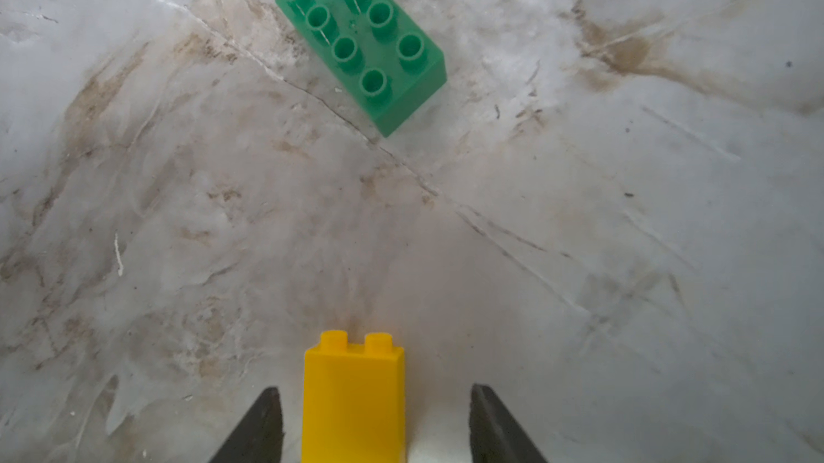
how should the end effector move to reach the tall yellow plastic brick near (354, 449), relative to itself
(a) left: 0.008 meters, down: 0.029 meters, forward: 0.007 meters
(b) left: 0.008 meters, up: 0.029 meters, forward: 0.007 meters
(a) left: 0.008 meters, down: 0.029 meters, forward: 0.007 meters
